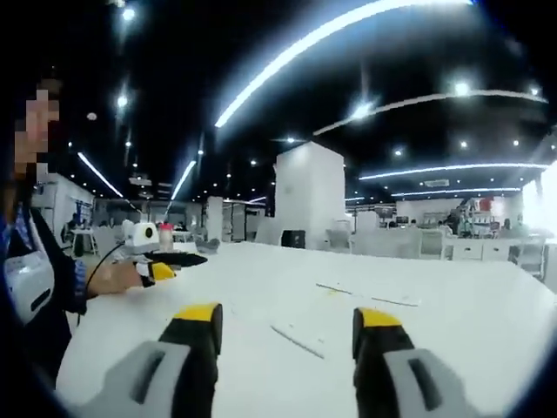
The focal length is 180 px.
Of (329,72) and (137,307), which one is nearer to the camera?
(137,307)

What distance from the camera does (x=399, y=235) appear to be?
3.338 feet

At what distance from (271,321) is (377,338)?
24.5 cm

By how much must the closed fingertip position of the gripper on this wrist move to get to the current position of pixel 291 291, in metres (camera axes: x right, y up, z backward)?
(0.006, -0.116, -0.289)

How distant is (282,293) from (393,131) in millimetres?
3596

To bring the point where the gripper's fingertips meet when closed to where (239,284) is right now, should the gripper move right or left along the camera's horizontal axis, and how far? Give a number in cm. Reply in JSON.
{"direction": "left", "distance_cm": 11.8}

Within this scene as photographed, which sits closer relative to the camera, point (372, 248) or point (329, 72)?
point (372, 248)

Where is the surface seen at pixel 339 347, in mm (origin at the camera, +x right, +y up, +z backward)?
(83, -188, -215)

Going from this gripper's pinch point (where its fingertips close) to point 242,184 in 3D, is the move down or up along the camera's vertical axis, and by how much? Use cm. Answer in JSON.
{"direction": "up", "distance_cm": 101.3}

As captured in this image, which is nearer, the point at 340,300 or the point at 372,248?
the point at 340,300

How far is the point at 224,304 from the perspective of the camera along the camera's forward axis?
313 mm

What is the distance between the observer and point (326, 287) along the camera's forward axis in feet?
1.490

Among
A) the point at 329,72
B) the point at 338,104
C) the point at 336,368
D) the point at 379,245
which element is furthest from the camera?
the point at 338,104

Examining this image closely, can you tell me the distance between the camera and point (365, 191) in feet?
16.092

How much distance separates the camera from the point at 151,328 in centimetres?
18.0

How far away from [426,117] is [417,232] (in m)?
2.720

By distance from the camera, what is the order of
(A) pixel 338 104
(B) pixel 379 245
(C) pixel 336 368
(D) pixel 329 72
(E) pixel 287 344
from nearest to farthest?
(C) pixel 336 368
(E) pixel 287 344
(B) pixel 379 245
(D) pixel 329 72
(A) pixel 338 104

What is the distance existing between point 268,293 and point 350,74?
255.0 cm

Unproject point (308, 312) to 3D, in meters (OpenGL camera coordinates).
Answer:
(0.048, -0.180, -0.323)

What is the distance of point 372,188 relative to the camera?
4.884 meters

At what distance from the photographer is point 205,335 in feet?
0.223

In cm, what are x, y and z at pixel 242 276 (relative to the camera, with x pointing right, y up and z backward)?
(-11.2, -15.4, -47.3)

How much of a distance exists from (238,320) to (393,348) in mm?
266

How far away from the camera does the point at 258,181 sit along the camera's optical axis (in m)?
4.789

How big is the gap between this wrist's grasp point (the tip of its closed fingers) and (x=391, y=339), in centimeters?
7.4

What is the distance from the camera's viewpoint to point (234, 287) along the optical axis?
392mm

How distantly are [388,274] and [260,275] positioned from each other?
464 mm
